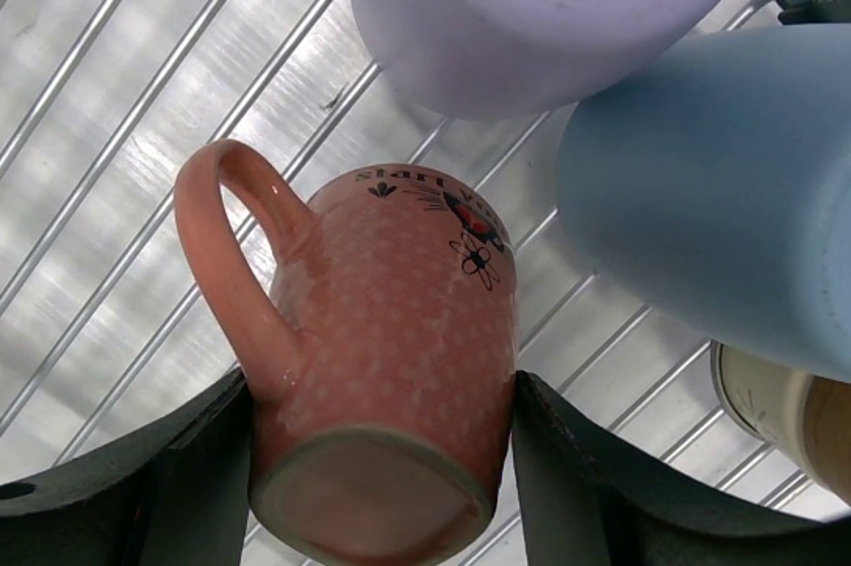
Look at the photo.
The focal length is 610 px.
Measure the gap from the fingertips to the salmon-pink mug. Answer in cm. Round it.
4

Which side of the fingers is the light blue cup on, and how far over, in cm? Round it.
right by 6

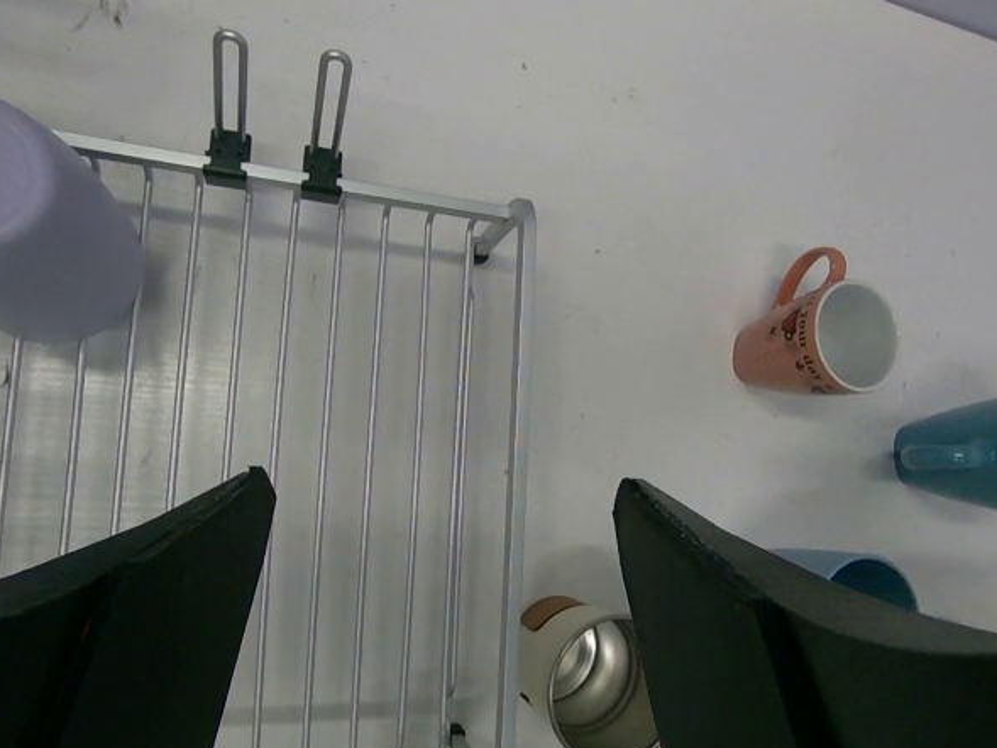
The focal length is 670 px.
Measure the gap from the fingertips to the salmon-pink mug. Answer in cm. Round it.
38

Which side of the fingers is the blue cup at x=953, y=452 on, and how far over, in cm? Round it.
right by 32

